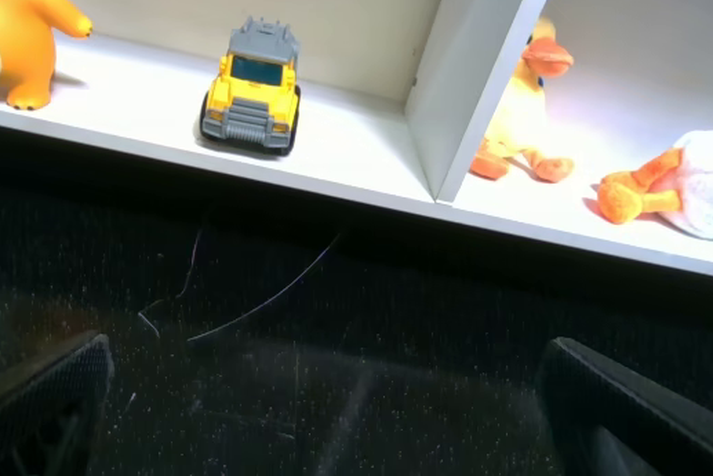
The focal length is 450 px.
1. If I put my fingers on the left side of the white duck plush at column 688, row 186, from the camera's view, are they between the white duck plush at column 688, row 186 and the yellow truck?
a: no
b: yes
b: yes
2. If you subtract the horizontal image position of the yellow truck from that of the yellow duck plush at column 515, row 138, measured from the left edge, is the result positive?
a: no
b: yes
b: yes
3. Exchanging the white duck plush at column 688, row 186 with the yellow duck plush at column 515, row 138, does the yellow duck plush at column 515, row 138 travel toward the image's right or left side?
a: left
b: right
b: right
